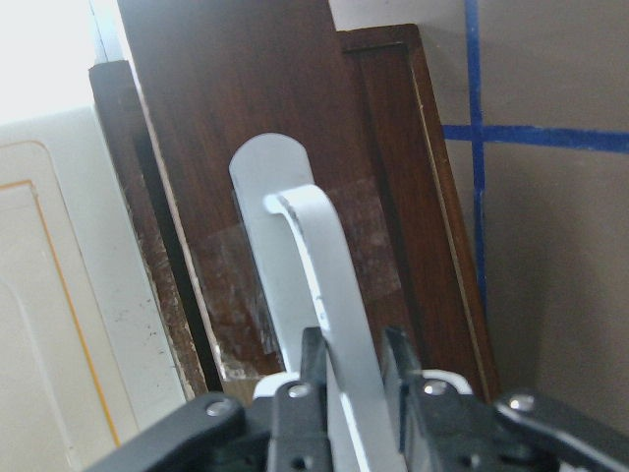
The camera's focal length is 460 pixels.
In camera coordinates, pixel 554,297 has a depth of 267 mm.
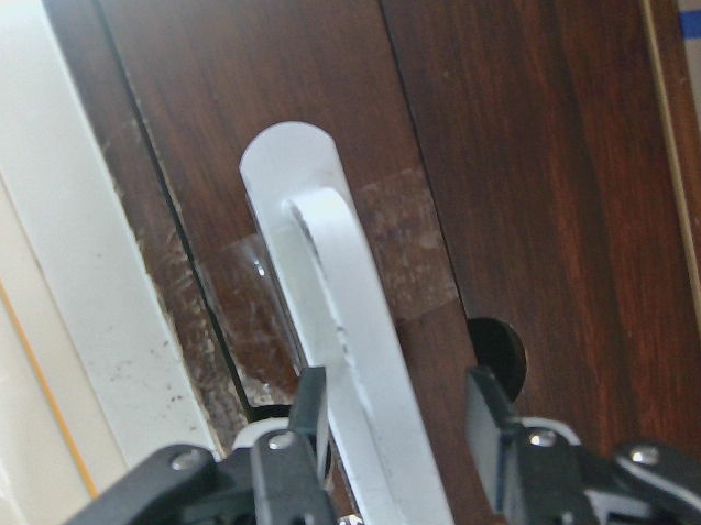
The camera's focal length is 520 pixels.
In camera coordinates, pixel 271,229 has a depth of 153 mm.
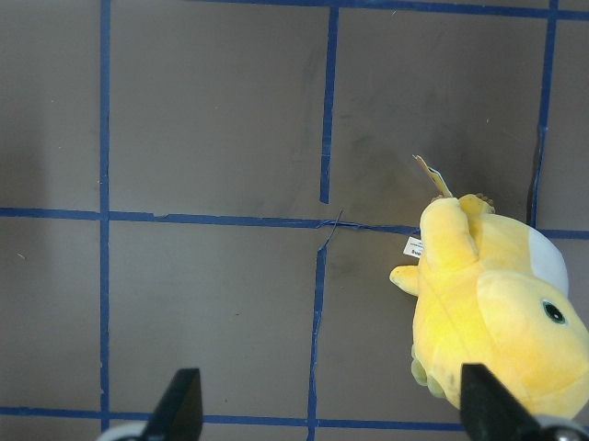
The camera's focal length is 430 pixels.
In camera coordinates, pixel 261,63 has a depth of 458 mm.
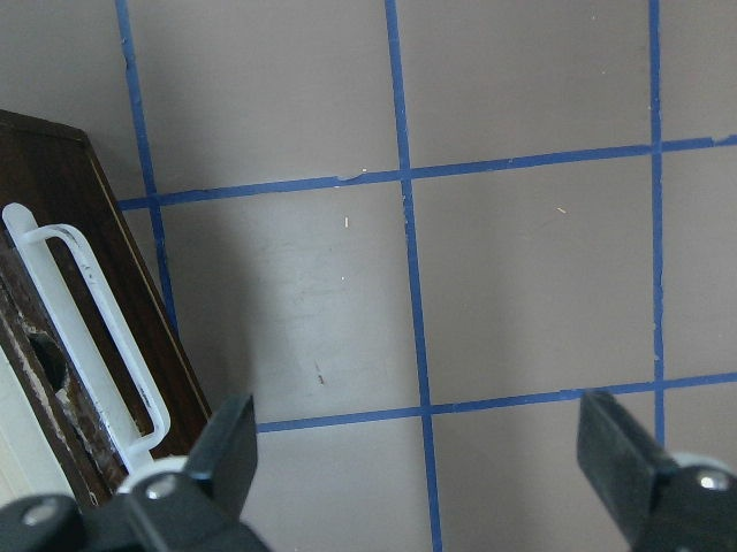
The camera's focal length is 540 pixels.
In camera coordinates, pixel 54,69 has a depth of 475 mm.
